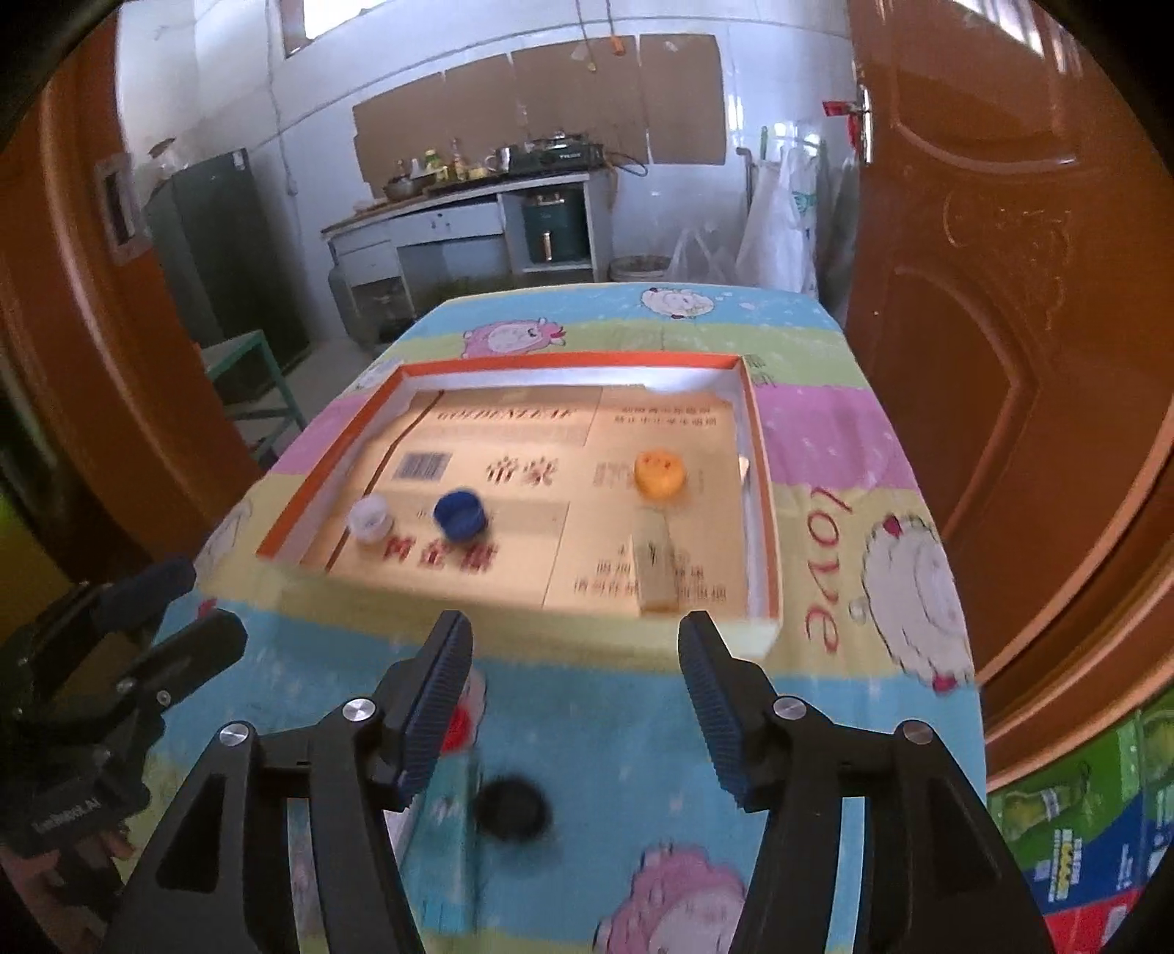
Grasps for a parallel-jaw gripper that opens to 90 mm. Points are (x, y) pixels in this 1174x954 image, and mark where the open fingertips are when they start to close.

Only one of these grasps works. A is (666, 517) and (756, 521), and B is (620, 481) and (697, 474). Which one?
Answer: B

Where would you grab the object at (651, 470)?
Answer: [[618, 477], [701, 478]]

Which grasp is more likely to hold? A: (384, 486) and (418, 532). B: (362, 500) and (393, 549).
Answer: B

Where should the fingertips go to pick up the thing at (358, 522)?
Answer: [[342, 545], [405, 504]]

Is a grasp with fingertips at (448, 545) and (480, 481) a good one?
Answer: No

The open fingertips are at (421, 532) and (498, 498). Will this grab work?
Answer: Yes

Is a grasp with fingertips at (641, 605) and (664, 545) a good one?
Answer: No

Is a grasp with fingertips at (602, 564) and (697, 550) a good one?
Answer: Yes

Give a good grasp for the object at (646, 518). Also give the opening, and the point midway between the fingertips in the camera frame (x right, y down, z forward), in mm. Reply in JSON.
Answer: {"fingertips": [[613, 575], [692, 568]], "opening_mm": 40, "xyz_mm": [38, 35, 228]}

